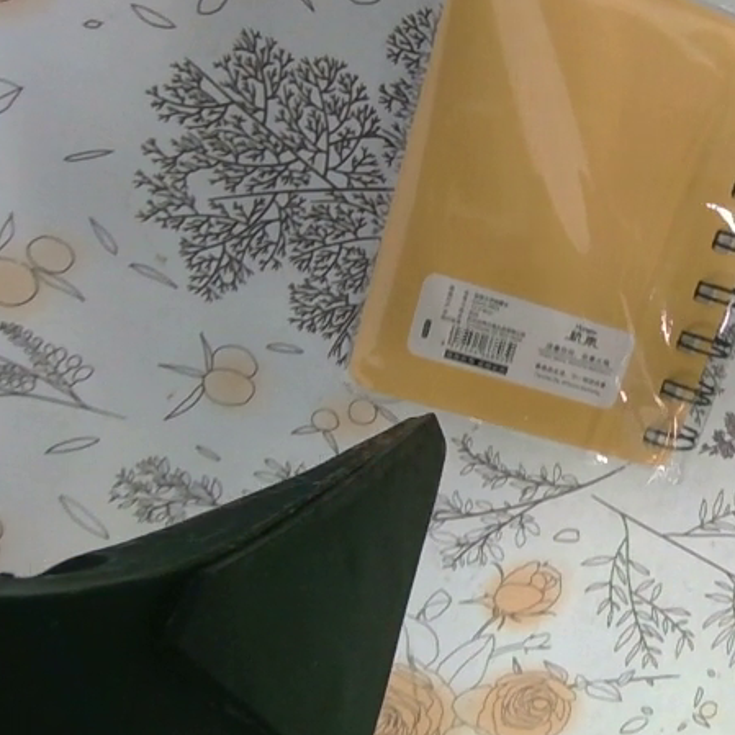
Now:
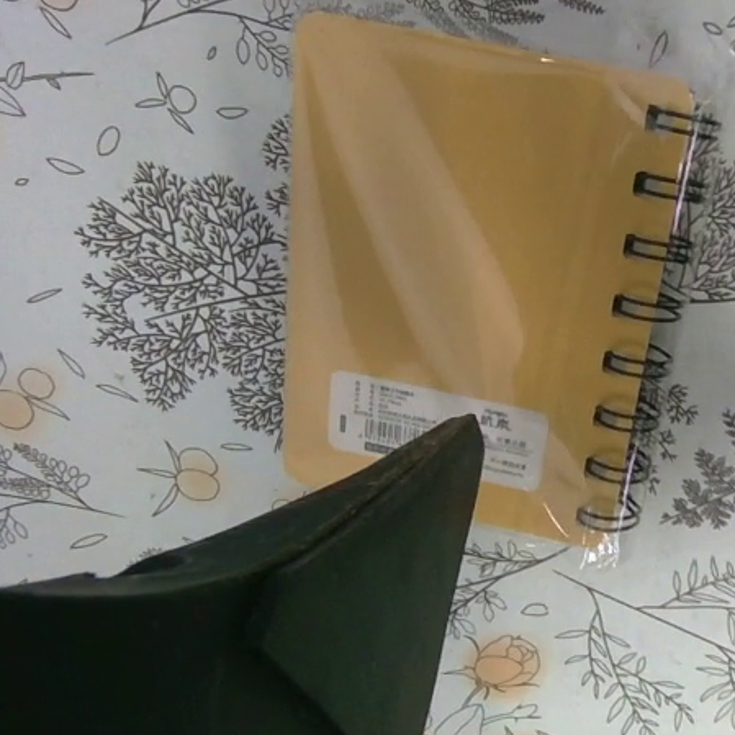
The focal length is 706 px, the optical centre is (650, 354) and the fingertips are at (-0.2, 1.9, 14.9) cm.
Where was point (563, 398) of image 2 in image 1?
[653, 321]
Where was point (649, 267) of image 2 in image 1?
out of view
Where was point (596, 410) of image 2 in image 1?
[681, 334]
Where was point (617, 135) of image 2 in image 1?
out of view
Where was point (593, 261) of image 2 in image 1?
[706, 196]
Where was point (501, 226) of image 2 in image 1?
[628, 153]
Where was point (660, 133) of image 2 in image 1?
out of view
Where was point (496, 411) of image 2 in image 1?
[587, 328]
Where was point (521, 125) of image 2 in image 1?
[662, 63]
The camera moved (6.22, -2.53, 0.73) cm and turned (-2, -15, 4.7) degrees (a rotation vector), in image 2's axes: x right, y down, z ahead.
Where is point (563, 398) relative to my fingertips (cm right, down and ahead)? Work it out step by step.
In image 1: (653, 321)
Lens distortion: small
With the camera's turn undone = (653, 321) rotated by (2, 15, -4.7) degrees = (838, 287)
Parallax in x = 838 - 563 = 275 px
Pixels from centre = 838 - 650 = 188 px
Depth = (focal length · move right - pixels from centre · move ahead) / parallax = (706 · 6.22 - 188 · 0.73) / 275 = (4391.32 - 137.24) / 275 = 4254.08 / 275 = 15.5 cm
Right of the camera = (x - centre x) · depth / focal length = (563 - 650) · 15.5 / 706 = -1.9 cm
Down from the camera = (y - centre y) · depth / focal length = (398 - 354) · 15.5 / 706 = 1.0 cm
Offset = (right, down, depth) - fingertips = (-1.9, 1.0, 15.5) - (-0.2, 1.9, 14.9) = (-1.7, -0.9, 0.6) cm
If I closed now, would that point be between the fingertips? maybe
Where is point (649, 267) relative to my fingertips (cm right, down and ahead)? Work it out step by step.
In image 1: out of view, so can't triangulate
Depth ≈ 14.5 cm
Right of the camera = (x - centre x) · depth / focal length = (649 - 650) · 14.5 / 706 = 0.0 cm
Down from the camera = (y - centre y) · depth / focal length = (267 - 354) · 14.5 / 706 = -1.8 cm
Offset = (right, down, depth) - fingertips = (0.0, -1.8, 14.5) - (-0.2, 1.9, 14.9) = (0.2, -3.7, -0.4) cm
If I closed now, would that point be between the fingertips? no
